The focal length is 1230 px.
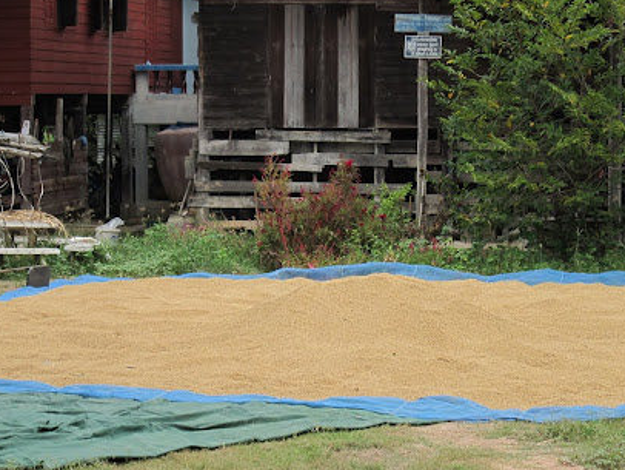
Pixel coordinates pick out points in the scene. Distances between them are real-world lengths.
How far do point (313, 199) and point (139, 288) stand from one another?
2.94 metres

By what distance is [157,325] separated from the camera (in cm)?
1079

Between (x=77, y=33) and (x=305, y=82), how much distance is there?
6.76 m

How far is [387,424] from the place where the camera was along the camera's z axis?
302 inches

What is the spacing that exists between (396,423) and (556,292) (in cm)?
452

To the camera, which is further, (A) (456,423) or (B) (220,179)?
(B) (220,179)

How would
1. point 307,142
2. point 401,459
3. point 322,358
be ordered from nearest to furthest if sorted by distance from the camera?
point 401,459 < point 322,358 < point 307,142

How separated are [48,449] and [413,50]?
9722mm

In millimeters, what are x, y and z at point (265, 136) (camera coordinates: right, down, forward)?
(-665, -1397, 17442)

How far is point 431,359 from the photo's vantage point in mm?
9243

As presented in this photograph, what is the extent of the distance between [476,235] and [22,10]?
10241 mm

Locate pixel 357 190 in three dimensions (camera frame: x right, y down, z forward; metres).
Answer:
(0.60, -0.59, 16.22)

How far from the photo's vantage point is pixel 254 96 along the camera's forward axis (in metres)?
17.5

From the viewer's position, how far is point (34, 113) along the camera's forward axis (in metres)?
22.5

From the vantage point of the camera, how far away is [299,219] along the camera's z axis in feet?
47.3

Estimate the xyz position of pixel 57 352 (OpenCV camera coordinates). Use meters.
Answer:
(-2.03, 0.93, 9.86)

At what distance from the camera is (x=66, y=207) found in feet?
73.6

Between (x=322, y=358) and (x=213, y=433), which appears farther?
(x=322, y=358)

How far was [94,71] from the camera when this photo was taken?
2317 centimetres

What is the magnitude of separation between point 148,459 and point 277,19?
1153cm

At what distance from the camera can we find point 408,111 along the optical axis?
17.1 m

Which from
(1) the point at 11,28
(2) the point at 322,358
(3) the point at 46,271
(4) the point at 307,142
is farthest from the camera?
(1) the point at 11,28

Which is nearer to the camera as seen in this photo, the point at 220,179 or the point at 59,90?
the point at 220,179
